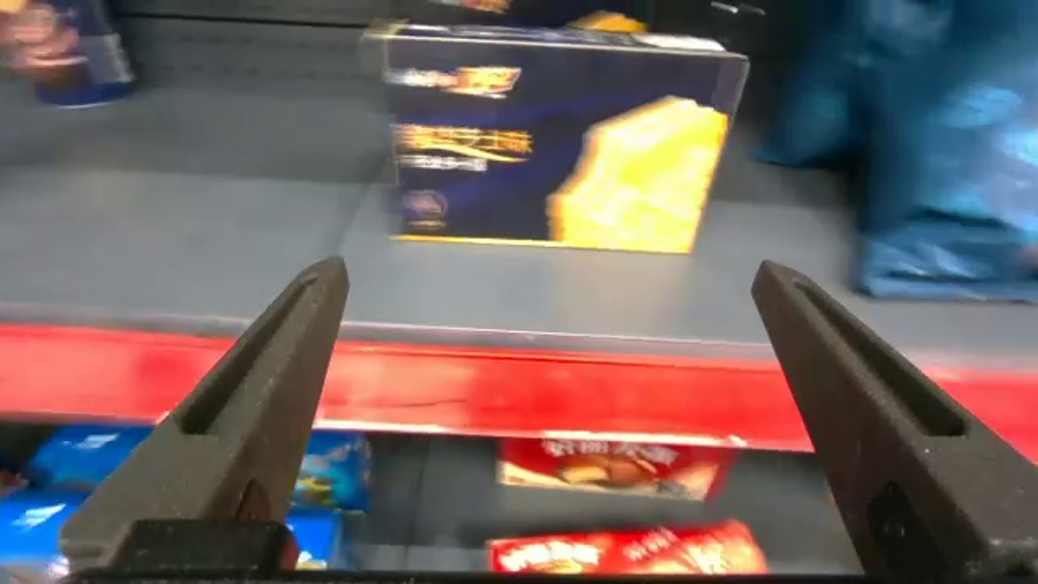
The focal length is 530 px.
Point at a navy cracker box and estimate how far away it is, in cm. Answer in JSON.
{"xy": [560, 124], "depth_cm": 28.1}
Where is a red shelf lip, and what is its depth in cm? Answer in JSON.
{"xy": [77, 372], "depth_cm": 25.1}
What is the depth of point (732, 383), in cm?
25.4
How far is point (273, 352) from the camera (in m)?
0.091
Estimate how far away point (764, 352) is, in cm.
25.9
